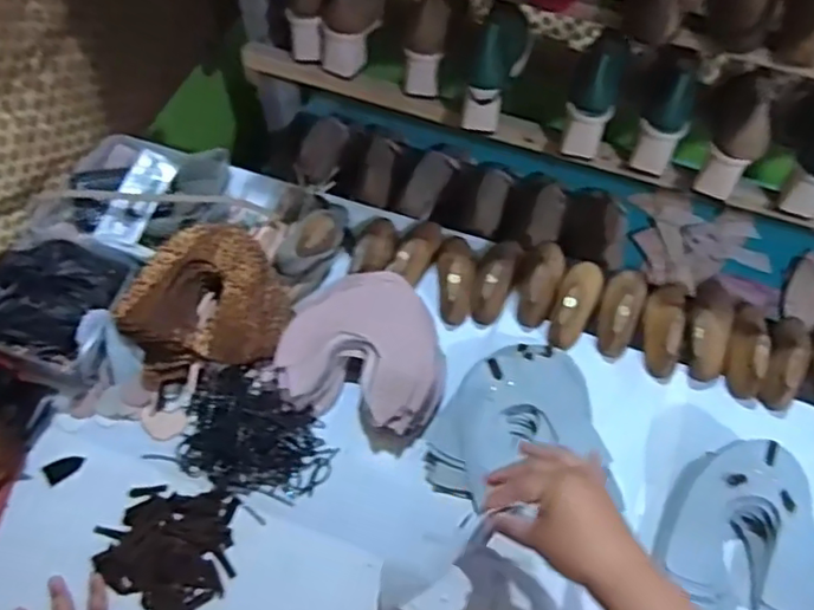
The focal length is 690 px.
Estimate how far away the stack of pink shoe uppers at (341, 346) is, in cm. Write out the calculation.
Edges: (379, 271), (380, 445)
Physical span ≈ 20.8 cm
Apparent span = sqrt((380 - 379)^2 + (445 - 271)^2) = 174 px
Distance = focal length * physical span / apparent span = 690 * 20.8 / 174 = 82.5 cm
